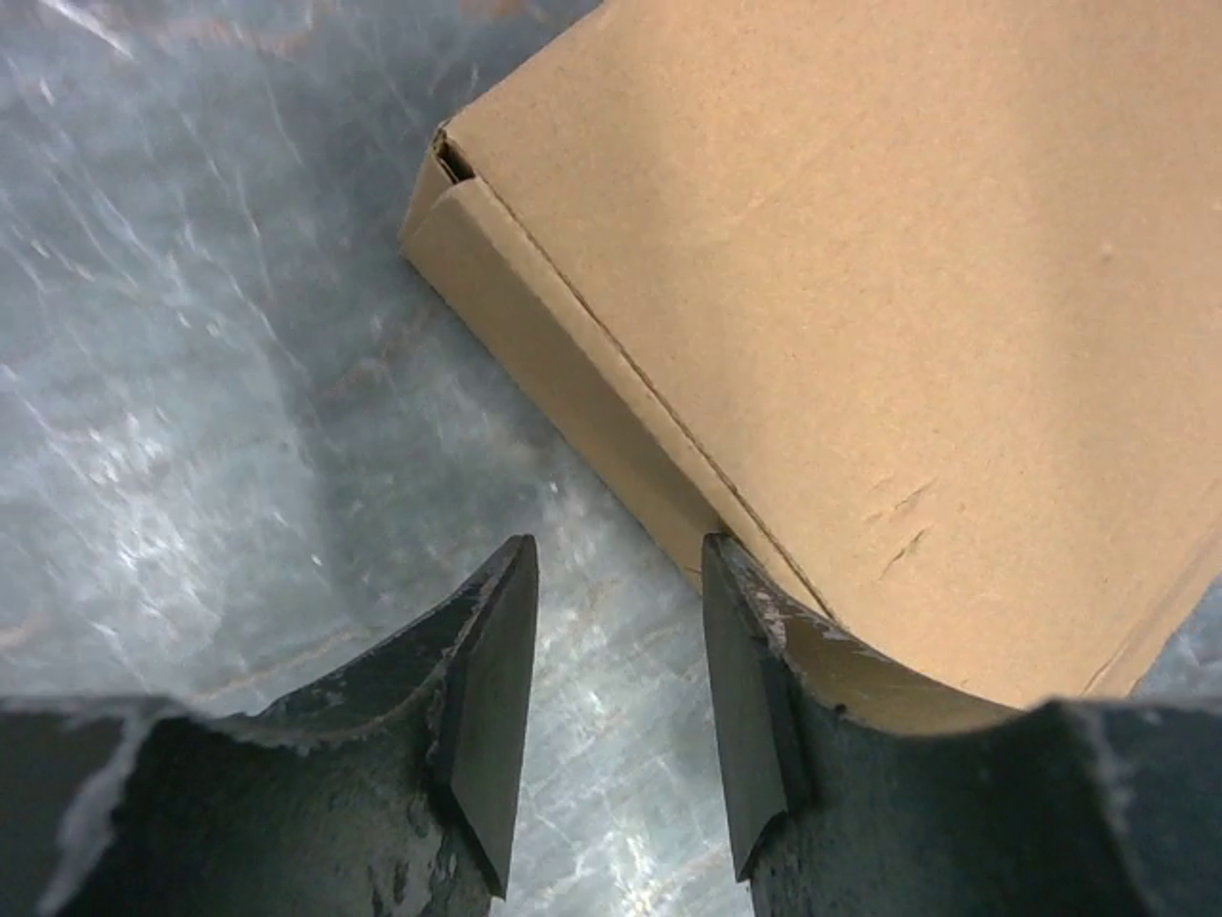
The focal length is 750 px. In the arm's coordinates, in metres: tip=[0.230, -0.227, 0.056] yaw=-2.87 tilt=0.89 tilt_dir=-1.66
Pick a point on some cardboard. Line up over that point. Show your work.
Cardboard: at (854, 277)
Spot straight below the gripper: (544, 523)
Offset right in the image ≈ 0.047 m
Offset up in the image ≈ 0.056 m
Image right, in the arm's axes = (cos(yaw), sin(yaw)) = (cos(-2.87), sin(-2.87)) = (-0.963, -0.268)
Image up, in the arm's axes = (-sin(yaw), cos(yaw)) = (0.268, -0.963)
Move = offset right * image right + offset up * image up = 0.047 * (-0.963, -0.268) + 0.056 * (0.268, -0.963) = (-0.030, -0.067) m
New position = tip + move = (0.230, -0.227) + (-0.030, -0.067) = (0.200, -0.294) m
Distance to move = sqrt((-0.030)^2 + (-0.067)^2) = 0.073 m
Lined up already (within 0.02 m)? 0.073 >= 0.02, so no
